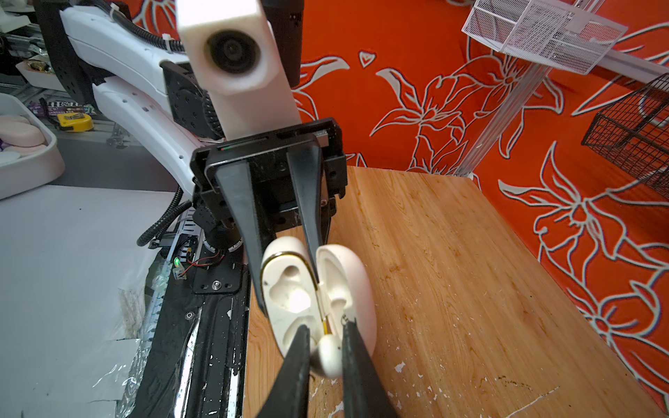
Comparing how far the spot at (226, 394) and the spot at (102, 237) are from the camera, the farther is the spot at (102, 237).
Looking through the camera, the spot at (312, 391) is about 0.316 meters away.
In camera coordinates, the spot at (565, 172) has a depth of 0.591 meters.
Comparing how far the spot at (480, 191) and the spot at (221, 152) are from the camera, the farther is the spot at (480, 191).
The spot at (356, 183) appears at a camera distance of 0.651 meters.
The spot at (226, 394) and the spot at (565, 172) sit about 0.842 meters from each other.
